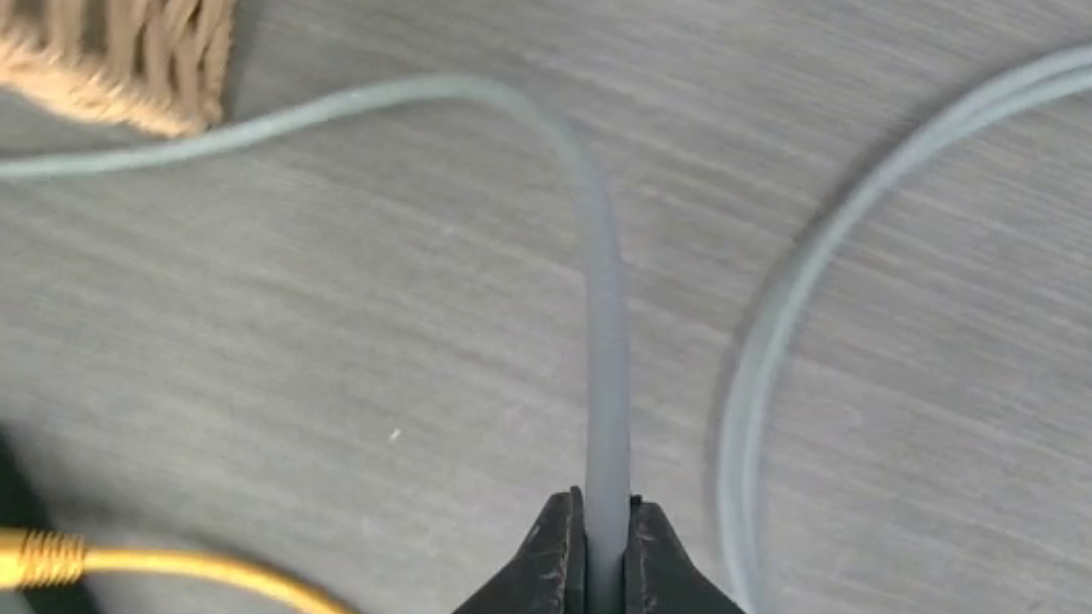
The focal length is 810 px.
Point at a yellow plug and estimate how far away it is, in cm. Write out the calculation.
Location: (9, 557)
Endpoints: (25, 532), (25, 586)
Apparent span = 586 - 532 = 54 px
True span ≈ 1.6 cm
Distance from the camera = focal length · true span / apparent span = 810 · 1.6 / 54 = 24.0 cm
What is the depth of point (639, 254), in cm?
24.6
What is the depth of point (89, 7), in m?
0.177
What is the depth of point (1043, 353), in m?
0.251
